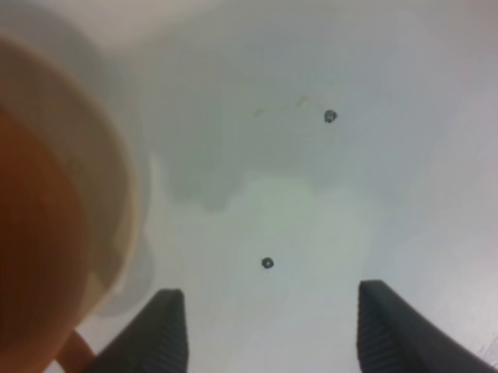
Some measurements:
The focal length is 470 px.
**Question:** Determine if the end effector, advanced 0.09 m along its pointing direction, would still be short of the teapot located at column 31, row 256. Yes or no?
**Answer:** no

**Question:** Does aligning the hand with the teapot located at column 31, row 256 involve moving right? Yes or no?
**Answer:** no

